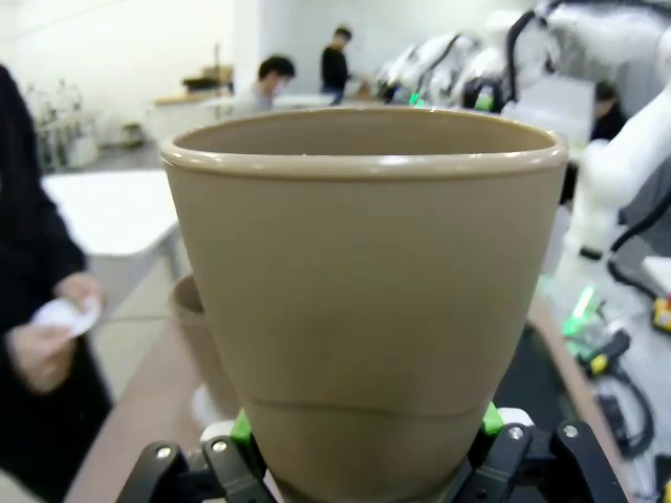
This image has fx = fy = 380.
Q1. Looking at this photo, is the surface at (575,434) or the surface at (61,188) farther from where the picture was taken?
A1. the surface at (61,188)

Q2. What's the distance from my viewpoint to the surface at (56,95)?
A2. 399.0 centimetres

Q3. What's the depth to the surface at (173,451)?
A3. 8.6 centimetres

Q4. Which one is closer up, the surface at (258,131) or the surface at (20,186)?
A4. the surface at (258,131)

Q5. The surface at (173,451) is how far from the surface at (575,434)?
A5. 10.8 centimetres

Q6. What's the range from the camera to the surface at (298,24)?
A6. 425.3 centimetres

